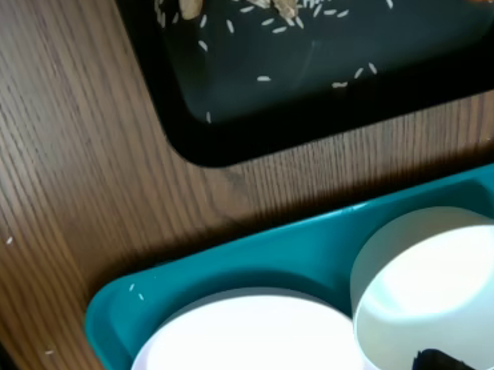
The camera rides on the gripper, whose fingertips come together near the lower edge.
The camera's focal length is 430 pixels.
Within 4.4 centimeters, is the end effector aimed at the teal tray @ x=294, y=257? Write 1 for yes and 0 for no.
0
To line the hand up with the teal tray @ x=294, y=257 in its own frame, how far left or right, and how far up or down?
right 5.9 centimeters, down 8.2 centimeters
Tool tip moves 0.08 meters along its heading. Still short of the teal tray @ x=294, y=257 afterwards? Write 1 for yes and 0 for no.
1
